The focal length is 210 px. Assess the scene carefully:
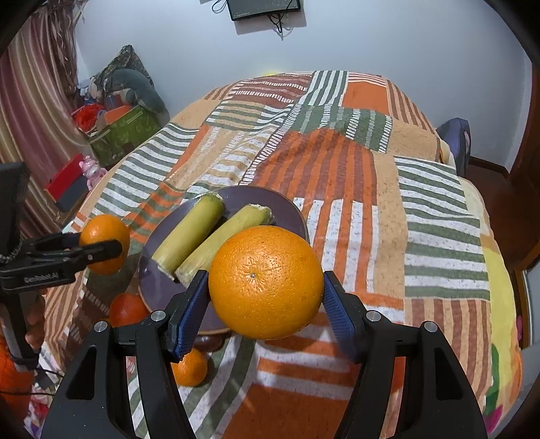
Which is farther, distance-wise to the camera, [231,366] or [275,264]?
[231,366]

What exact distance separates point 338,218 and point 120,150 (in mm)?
1518

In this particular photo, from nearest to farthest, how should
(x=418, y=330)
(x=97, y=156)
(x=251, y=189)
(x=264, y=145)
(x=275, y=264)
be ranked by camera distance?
1. (x=418, y=330)
2. (x=275, y=264)
3. (x=251, y=189)
4. (x=264, y=145)
5. (x=97, y=156)

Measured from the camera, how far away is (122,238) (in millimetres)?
179

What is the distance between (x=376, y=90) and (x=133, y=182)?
0.619 metres

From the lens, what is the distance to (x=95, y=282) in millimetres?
210

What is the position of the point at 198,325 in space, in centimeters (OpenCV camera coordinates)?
(-3.0, 4.7, 8.5)

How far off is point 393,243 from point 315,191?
0.366ft

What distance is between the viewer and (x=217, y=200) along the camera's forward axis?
241 mm

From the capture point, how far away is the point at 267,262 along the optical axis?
3.81 inches

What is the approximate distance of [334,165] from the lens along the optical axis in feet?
0.893

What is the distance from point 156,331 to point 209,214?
0.581 feet

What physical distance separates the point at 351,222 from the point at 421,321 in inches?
4.89

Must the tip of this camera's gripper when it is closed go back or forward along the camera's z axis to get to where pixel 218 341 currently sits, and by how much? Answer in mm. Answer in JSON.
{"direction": "forward", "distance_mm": 20}

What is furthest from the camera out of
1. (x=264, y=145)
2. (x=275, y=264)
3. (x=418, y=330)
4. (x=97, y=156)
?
(x=97, y=156)

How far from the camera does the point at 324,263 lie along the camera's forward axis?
0.187 m

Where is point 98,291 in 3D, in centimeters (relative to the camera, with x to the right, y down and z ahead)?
(-22.2, 9.0, 20.3)

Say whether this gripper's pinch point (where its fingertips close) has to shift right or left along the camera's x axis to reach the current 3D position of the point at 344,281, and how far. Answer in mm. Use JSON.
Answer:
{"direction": "right", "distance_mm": 72}

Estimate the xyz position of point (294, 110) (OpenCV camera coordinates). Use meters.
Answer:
(0.066, -0.247, 0.406)

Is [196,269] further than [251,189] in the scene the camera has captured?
No

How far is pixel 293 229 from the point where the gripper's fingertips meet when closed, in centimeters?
9.0

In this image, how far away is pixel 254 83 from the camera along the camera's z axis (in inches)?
19.00

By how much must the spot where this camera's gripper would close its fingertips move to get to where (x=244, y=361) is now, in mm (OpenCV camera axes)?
(-17, 74, 12)

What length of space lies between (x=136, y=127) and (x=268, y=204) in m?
1.495

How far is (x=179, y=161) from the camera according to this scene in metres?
0.387

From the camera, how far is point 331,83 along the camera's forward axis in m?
0.454

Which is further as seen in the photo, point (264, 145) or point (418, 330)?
point (264, 145)
